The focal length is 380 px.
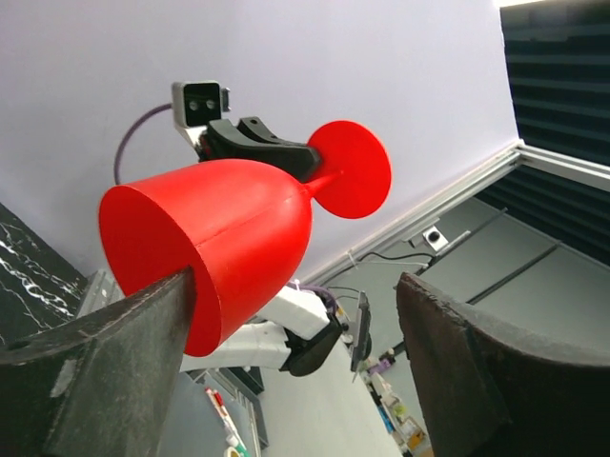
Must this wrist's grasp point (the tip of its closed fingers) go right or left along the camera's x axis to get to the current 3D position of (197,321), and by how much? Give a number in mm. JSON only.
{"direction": "left", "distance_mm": 38}

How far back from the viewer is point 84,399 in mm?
74

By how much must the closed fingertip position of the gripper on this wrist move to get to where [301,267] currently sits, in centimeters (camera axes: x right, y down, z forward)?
(1.0, 6.6, 73.0)

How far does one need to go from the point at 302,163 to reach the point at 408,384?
3.04 meters

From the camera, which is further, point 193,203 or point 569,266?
point 569,266

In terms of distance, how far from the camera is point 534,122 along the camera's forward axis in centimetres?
274.4

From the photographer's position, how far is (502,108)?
82.6 cm

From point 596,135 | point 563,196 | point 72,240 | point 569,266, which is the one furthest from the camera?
point 569,266

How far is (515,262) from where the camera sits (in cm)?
332.8

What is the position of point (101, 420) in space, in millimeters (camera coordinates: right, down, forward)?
(-43, 41, 80)

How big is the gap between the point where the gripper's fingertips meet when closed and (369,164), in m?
0.14

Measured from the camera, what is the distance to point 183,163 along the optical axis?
695 mm

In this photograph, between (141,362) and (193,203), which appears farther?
(193,203)

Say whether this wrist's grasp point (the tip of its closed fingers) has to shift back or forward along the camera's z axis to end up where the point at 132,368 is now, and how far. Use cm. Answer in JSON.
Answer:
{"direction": "back", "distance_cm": 5.5}

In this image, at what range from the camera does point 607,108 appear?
218.2cm

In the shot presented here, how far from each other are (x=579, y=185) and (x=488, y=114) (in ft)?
8.15

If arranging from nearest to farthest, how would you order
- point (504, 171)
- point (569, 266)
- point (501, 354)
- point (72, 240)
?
point (501, 354)
point (72, 240)
point (504, 171)
point (569, 266)

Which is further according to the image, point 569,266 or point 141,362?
point 569,266

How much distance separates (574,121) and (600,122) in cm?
18.1

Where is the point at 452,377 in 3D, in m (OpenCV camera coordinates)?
(0.039, 0.037, 0.093)

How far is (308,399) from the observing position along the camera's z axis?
9.104ft

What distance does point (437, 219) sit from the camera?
866 mm

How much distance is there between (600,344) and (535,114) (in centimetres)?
171.1

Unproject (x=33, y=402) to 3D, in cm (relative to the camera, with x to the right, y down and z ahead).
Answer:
(-4.3, 2.8, 6.0)

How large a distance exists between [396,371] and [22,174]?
9.761 feet

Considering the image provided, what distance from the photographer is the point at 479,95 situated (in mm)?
794

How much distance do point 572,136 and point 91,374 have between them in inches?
126.50
